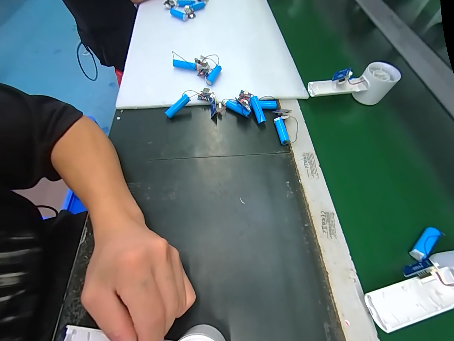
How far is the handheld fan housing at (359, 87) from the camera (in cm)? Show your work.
Endpoints: (310, 95), (400, 73)
True size ≈ 17.9 cm
Size in pixels = √((400 - 310)² + (95 - 73)²) = 93 px
Focal length ≈ 200 px
Distance = focal length × true size / size in pixels = 200 × 17.9 / 93 = 38.5 cm
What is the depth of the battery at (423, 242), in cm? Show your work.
Endpoints: (436, 228), (415, 259)
True size ≈ 4.8 cm
Size in pixels = √((436 - 415)² + (259 - 228)²) = 37 px
Distance = focal length × true size / size in pixels = 200 × 4.8 / 37 = 25.9 cm
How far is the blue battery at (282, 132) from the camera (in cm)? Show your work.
Endpoints: (277, 117), (286, 144)
True size ≈ 5.0 cm
Size in pixels = √((286 - 277)² + (144 - 117)²) = 28 px
Distance = focal length × true size / size in pixels = 200 × 5.0 / 28 = 35.7 cm
